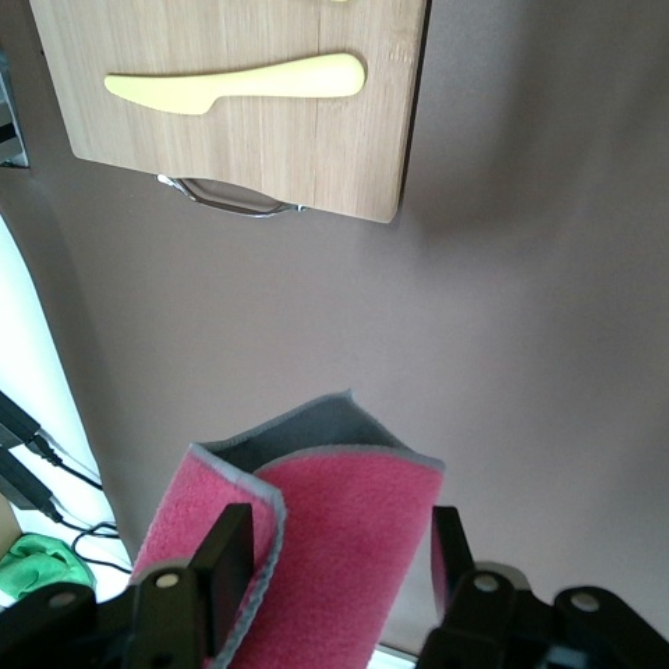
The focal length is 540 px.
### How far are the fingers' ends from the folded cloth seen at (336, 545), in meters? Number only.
0.005

